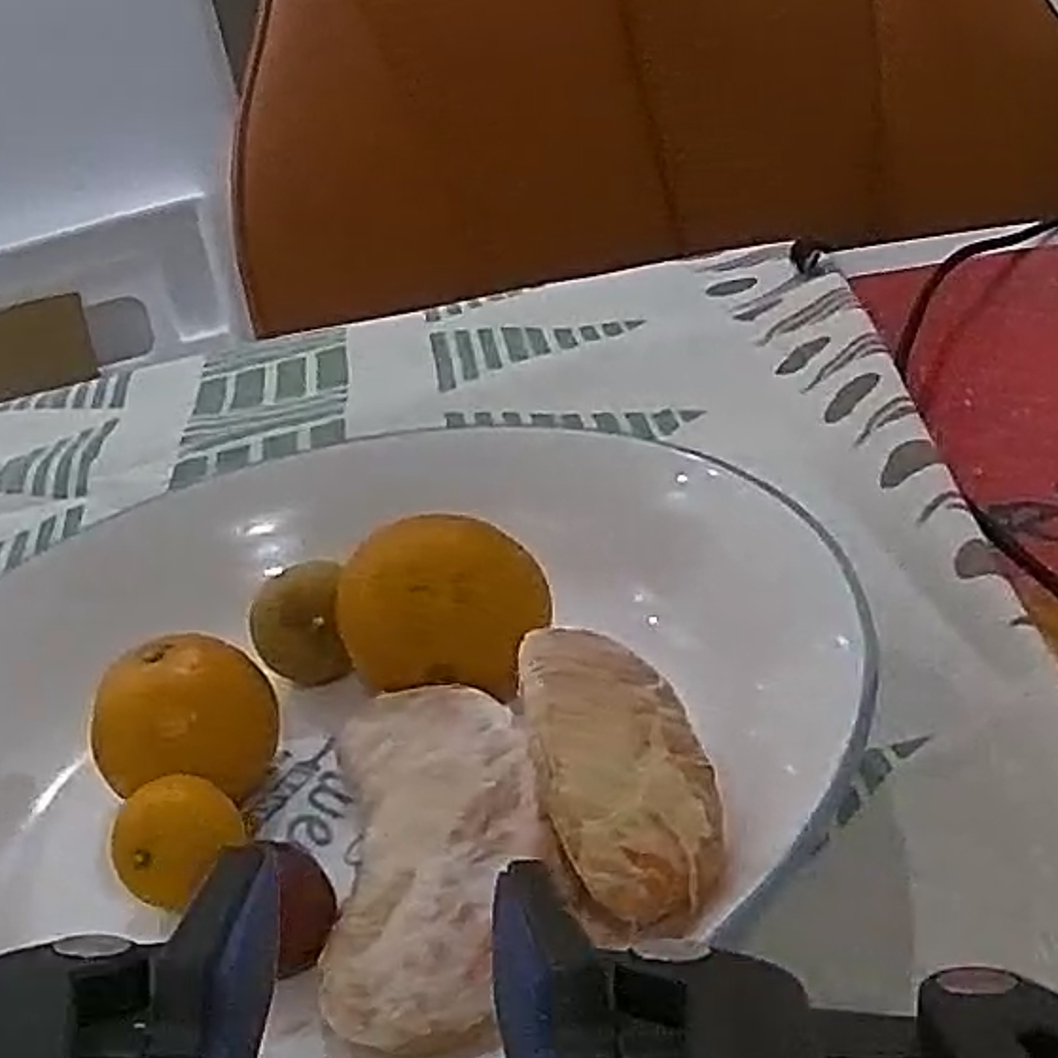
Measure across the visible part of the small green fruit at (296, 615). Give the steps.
Real span ≈ 2.7 cm
Edge pixels: (290, 566), (305, 687)
Span in pixels = √((305 - 290)² + (687 - 566)²) = 122 px
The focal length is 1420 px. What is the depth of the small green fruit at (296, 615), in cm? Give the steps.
Distance = focal length × real span / span in pixels = 1420 × 2.7 / 122 = 31.4 cm
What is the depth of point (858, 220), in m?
0.754
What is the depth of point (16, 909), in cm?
26.8
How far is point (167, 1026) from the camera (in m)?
0.093
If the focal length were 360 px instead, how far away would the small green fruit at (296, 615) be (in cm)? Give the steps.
Distance = focal length × real span / span in pixels = 360 × 2.7 / 122 = 8.0 cm
